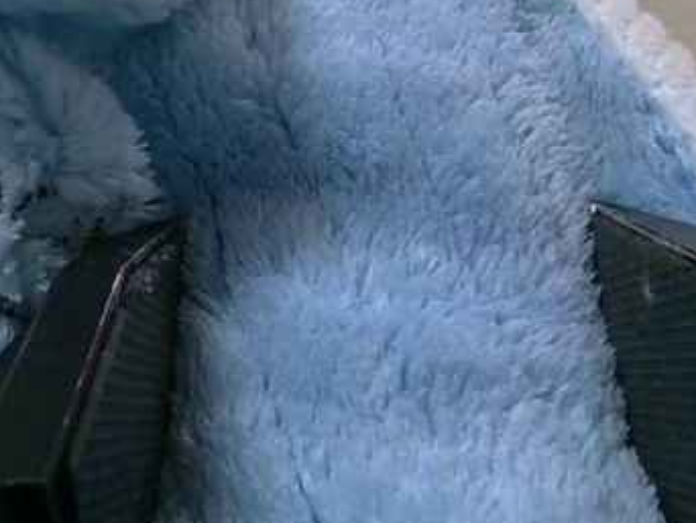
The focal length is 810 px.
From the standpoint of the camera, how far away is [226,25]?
97 millimetres

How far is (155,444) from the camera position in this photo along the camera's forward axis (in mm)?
82

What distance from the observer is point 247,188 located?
94 millimetres

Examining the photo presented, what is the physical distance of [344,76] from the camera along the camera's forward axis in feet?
0.32

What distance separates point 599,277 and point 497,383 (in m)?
0.02

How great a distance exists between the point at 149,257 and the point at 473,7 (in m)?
0.06

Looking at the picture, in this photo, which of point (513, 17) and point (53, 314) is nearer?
point (53, 314)

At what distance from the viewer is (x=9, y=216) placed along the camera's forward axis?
7.9 cm

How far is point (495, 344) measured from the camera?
0.286 feet

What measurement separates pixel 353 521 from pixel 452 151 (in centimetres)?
4.3

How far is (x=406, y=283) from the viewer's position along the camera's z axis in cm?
8.8

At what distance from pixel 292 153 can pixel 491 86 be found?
2.8 centimetres

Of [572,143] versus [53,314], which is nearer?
[53,314]

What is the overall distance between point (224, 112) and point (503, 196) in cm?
3.5

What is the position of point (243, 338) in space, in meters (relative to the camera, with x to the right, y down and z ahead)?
(-0.011, 0.008, 0.088)

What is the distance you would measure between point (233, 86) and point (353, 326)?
33 millimetres

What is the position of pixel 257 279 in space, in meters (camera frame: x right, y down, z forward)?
(-0.010, 0.002, 0.091)

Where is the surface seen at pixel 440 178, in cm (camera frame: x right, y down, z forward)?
(1.1, -1.0, 9.4)

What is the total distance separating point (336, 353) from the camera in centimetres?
8.5

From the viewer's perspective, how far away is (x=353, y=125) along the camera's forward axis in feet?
0.31
